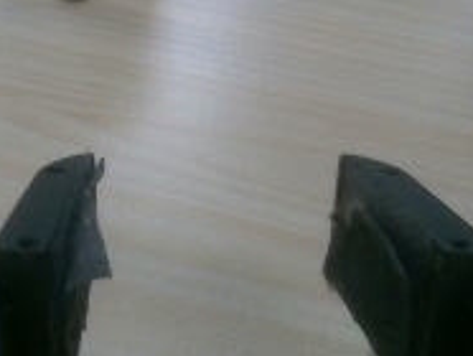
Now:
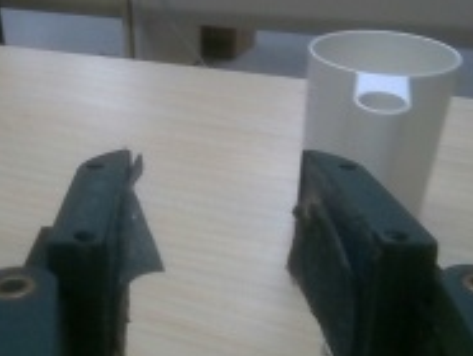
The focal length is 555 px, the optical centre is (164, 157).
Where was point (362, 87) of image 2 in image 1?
out of view
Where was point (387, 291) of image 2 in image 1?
on the gripper
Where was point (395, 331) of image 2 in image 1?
on the gripper
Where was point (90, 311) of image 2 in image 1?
on the gripper
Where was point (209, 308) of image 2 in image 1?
out of view
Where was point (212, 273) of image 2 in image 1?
out of view
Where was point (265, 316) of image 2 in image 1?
out of view
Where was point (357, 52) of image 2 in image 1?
out of view
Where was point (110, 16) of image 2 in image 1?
out of view
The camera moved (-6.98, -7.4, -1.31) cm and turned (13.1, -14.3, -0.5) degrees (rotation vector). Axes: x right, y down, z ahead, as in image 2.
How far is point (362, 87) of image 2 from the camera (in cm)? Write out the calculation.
Match in image 1: out of view, so can't triangulate
Estimated depth: about 24.6 cm
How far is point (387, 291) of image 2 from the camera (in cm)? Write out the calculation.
Match in image 1: it moves with the camera, so can't triangulate
Estimated depth: about 7.0 cm
